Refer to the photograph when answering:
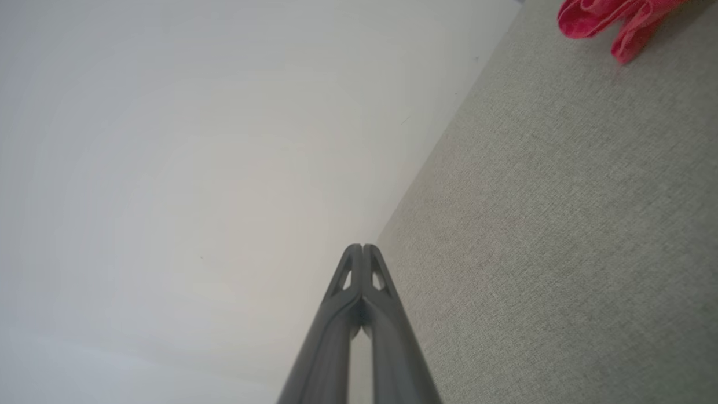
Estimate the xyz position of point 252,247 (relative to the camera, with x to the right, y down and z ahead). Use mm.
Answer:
(-253, 107, 669)

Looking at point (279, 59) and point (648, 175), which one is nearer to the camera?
point (648, 175)

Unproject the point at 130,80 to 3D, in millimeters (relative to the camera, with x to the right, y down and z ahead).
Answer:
(-385, -205, 463)

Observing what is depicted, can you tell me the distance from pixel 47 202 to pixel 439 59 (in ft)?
2.70

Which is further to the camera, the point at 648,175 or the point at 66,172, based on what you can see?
the point at 66,172

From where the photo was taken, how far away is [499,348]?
0.19 meters

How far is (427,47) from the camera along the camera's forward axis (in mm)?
505

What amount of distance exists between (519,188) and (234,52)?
0.48 metres

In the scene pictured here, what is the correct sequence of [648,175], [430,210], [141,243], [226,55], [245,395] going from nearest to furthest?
[648,175], [430,210], [226,55], [141,243], [245,395]

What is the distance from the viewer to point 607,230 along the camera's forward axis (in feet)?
0.49

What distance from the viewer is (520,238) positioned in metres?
0.20

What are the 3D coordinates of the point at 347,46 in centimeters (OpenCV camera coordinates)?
(-2.0, -27.1, 49.3)

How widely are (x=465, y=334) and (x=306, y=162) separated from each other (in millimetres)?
455

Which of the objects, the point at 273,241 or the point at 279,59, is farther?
the point at 273,241

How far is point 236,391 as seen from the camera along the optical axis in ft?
3.06

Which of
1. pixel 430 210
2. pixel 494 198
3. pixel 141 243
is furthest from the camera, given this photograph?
pixel 141 243

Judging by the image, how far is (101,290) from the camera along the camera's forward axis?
672 millimetres

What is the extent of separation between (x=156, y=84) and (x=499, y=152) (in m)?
0.54

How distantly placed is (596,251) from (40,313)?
1119 millimetres

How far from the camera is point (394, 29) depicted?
489mm

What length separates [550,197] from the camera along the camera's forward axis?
0.19 metres

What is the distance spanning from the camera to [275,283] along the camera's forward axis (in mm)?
716

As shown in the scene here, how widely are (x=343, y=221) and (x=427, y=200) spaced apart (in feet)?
1.12
